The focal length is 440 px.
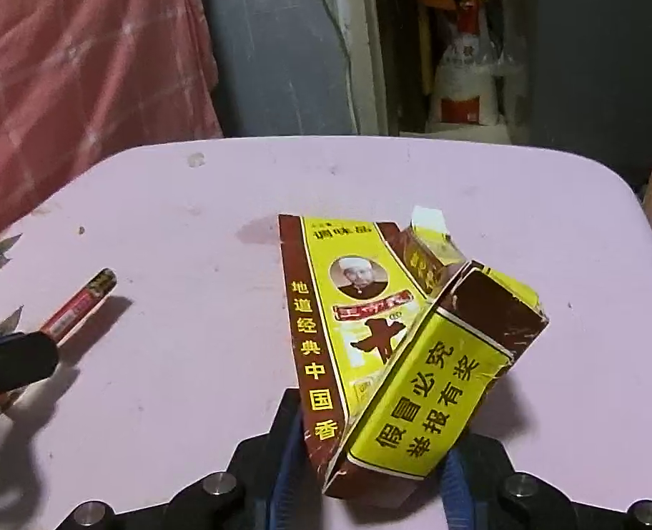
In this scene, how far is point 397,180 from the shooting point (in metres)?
0.250

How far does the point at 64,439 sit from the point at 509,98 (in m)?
1.482

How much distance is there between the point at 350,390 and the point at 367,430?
0.073 feet

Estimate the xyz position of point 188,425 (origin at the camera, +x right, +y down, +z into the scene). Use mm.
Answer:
(-47, 53, 136)

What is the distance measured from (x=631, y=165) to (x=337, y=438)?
4.043 feet

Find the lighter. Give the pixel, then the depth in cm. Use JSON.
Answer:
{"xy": [78, 305], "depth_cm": 17.4}

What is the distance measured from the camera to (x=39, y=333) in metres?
0.147

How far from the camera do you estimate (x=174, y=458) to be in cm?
12.5

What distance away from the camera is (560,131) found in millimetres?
980

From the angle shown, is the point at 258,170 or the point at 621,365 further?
the point at 258,170

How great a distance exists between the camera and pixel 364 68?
2.262ft

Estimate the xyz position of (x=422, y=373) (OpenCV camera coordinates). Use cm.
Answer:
(1.9, 2.1, 8.3)

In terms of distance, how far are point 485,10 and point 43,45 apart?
4.900 ft

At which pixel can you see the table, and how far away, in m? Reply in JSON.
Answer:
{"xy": [197, 254], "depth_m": 0.221}

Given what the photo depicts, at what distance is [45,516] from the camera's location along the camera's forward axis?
0.352 ft

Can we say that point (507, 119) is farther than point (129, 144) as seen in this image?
Yes

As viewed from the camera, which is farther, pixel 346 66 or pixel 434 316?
pixel 346 66

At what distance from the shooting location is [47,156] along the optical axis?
0.376 m

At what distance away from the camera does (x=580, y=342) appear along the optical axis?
13.5cm
